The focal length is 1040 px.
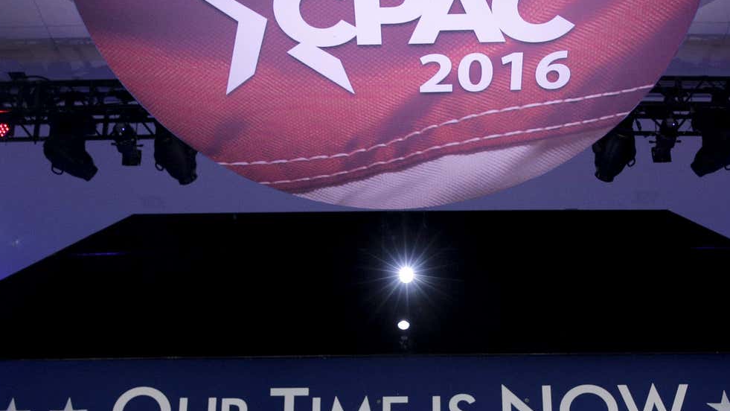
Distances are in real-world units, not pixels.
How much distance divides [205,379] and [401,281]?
5.75 feet

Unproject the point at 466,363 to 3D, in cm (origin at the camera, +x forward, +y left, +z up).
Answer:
(727, -71, -110)

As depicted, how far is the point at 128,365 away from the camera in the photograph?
24.3 ft

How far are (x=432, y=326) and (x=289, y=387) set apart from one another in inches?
59.1

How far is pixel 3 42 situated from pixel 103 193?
159cm

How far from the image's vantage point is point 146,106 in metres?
1.83

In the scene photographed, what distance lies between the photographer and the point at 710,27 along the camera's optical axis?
614 centimetres

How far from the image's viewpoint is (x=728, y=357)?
7132 mm

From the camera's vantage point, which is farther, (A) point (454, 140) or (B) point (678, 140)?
(B) point (678, 140)

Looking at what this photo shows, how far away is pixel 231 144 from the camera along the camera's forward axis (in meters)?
1.78

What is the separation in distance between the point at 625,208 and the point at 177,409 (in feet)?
11.8

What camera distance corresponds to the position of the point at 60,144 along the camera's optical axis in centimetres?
653

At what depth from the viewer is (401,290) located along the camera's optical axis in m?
8.26

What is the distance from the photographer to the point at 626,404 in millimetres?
7108

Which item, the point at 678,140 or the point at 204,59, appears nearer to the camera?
the point at 204,59

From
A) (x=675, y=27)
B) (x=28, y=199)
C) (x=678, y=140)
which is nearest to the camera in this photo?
(x=675, y=27)

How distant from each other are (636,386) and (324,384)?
216 centimetres

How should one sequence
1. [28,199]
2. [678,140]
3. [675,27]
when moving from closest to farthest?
[675,27] → [678,140] → [28,199]

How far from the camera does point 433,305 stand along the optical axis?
834cm

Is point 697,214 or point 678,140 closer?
point 678,140

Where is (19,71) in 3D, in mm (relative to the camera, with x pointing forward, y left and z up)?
(6693, 2162, 841)

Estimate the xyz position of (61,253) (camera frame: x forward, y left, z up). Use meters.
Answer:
(8.48, 2.40, -0.38)

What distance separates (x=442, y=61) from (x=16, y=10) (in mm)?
4992
